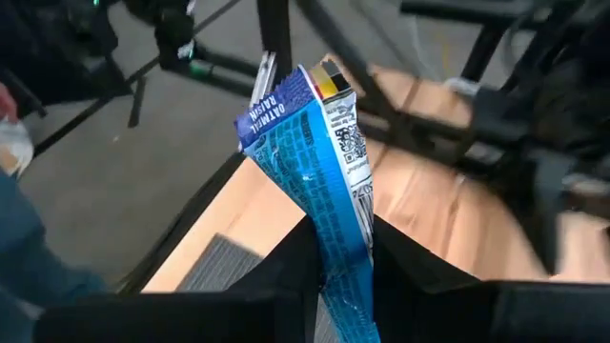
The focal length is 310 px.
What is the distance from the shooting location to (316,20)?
0.405 meters

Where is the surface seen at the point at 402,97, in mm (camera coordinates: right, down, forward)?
(172, -141, 575)

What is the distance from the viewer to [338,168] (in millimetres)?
85

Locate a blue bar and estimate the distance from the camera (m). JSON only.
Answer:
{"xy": [319, 163], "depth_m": 0.086}

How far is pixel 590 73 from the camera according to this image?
251 millimetres

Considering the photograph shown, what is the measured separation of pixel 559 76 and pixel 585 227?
268 millimetres

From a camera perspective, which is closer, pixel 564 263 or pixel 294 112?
pixel 294 112

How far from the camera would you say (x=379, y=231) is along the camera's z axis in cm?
8.8

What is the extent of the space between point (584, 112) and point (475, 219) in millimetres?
225

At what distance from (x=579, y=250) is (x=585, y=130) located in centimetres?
25.9

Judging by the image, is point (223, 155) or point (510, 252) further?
point (223, 155)

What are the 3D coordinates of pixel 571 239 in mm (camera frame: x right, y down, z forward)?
(345, 87, 405)

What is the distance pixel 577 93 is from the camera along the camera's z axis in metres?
0.244

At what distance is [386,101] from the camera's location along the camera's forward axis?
0.471 meters

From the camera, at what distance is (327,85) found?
3.43 inches

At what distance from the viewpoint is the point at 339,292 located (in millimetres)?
96

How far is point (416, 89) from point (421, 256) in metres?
0.576

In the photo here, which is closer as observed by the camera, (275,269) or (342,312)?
(275,269)
